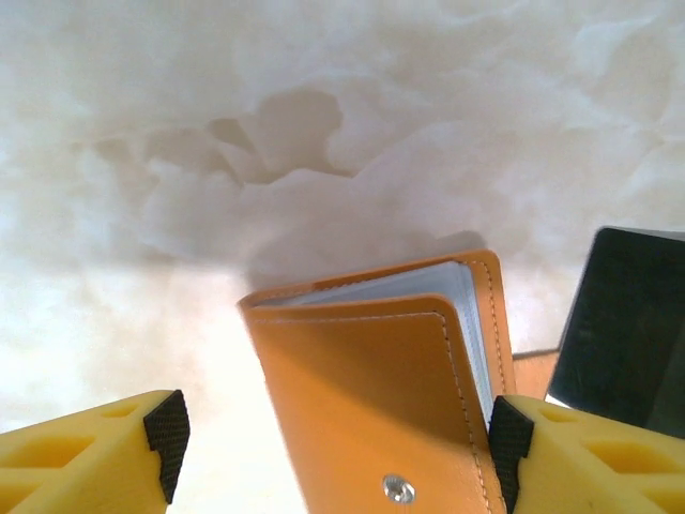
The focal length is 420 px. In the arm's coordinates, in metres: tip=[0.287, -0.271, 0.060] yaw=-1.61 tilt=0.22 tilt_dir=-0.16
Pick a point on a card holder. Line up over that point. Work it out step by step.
Card holder: at (369, 379)
Where the gripper would land: (334, 326)
Error right in the picture ~ 0.008 m
Error up in the picture ~ 0.004 m
Picture right, in the arm's axes = (cos(yaw), sin(yaw)) = (cos(-1.61), sin(-1.61)) = (-0.039, -0.999)
Picture up, in the arm's axes = (-sin(yaw), cos(yaw)) = (0.999, -0.039)
Move = error right * picture right + error up * picture up = 0.008 * (-0.039, -0.999) + 0.004 * (0.999, -0.039) = (0.004, -0.008) m
Target = tip + move = (0.287, -0.271) + (0.004, -0.008) = (0.291, -0.279) m
Length of the move = sqrt(0.004**2 + (-0.008)**2) = 0.009 m
Lined up before moving (within 0.02 m)? 0.009 < 0.02, so yes
